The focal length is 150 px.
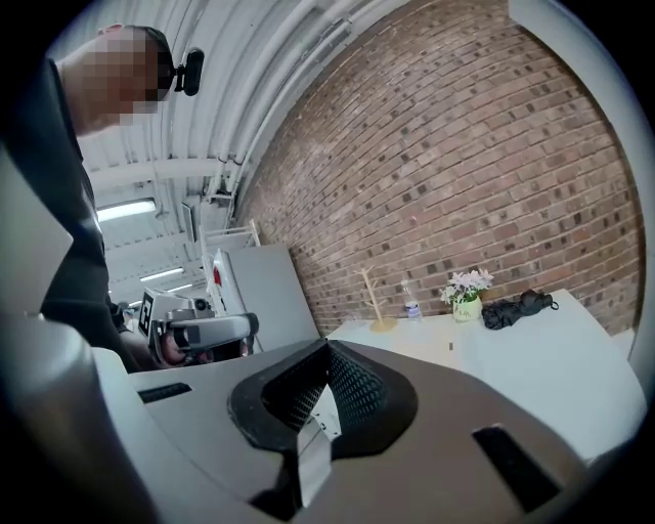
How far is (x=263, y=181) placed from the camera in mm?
1520

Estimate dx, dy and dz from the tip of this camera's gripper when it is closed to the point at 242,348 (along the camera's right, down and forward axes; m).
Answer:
(-0.096, 0.052, 0.053)

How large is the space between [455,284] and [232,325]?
695mm

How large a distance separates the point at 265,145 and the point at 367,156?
1280 mm

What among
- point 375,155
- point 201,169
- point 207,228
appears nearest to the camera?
point 375,155

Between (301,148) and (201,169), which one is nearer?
(301,148)

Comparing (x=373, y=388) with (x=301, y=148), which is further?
(x=301, y=148)

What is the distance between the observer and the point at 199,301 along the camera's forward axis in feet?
0.605

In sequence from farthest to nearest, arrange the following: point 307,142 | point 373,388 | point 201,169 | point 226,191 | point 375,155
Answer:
point 226,191 → point 201,169 → point 307,142 → point 375,155 → point 373,388

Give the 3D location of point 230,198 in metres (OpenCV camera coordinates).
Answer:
(-1.320, -0.890, 1.834)

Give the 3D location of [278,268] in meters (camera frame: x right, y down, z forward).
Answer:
(-0.380, 0.050, 1.196)

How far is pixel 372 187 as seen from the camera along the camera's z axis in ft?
2.486

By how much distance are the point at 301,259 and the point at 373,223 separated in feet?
2.362

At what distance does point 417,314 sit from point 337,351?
0.689m

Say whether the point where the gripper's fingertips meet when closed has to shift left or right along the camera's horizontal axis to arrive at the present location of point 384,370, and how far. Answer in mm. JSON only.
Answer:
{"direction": "right", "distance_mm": 36}

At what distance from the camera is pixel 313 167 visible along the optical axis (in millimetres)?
998

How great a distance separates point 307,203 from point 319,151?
379 mm

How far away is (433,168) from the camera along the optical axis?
533mm

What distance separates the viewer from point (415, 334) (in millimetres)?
587

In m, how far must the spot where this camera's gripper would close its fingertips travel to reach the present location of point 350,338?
0.807

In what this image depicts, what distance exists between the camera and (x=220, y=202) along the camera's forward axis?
74.74 inches

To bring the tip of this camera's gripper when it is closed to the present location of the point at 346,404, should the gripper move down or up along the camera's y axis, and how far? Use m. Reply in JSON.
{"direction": "down", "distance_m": 0.039}

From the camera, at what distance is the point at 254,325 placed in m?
0.142

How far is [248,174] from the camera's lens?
176.6 cm

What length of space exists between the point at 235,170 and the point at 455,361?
86.43 inches

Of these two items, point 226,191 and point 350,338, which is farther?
point 226,191

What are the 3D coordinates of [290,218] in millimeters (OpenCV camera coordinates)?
(-321, -388, 1310)
